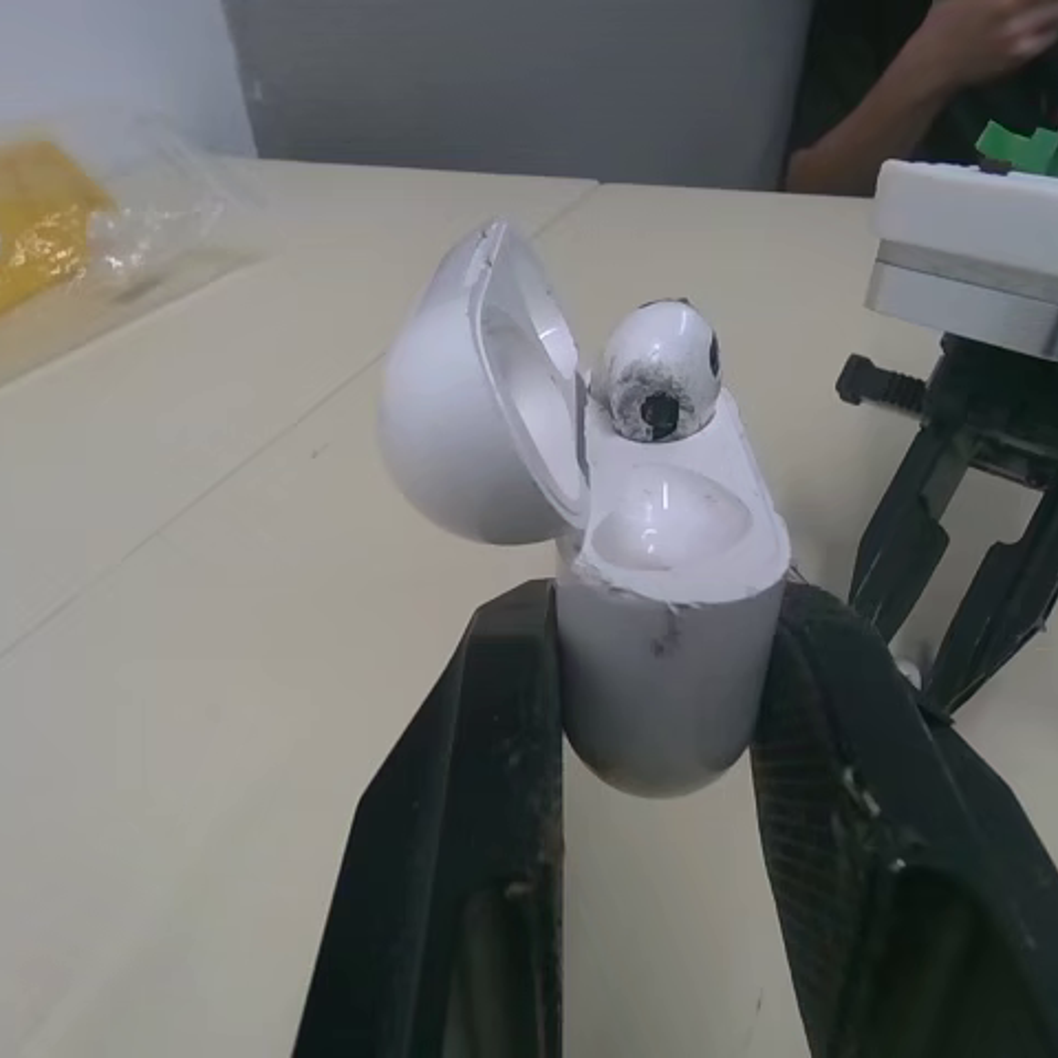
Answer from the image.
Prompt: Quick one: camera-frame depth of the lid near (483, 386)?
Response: about 6.8 centimeters

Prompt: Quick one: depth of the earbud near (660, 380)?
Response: about 8.4 centimeters

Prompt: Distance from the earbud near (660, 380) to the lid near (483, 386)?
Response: about 2.2 centimeters

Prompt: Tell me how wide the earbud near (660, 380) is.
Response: about 1.2 centimeters

